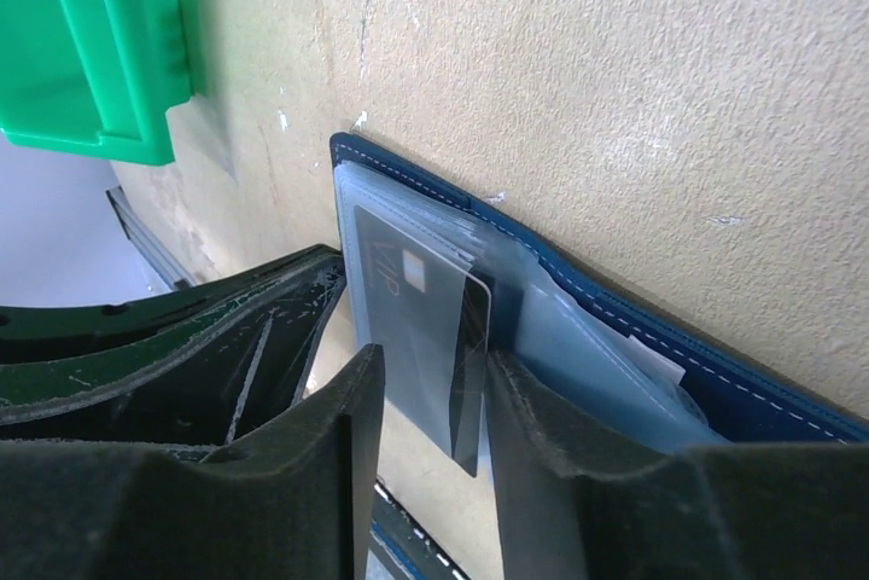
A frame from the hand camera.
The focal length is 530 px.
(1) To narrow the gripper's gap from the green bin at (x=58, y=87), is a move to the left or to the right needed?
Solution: left
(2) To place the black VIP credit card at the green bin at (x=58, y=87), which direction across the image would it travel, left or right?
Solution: left
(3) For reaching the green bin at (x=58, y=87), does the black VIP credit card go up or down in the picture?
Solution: up
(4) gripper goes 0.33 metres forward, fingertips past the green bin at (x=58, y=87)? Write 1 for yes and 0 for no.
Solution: 1
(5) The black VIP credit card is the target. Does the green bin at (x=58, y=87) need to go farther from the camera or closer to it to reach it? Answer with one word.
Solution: closer
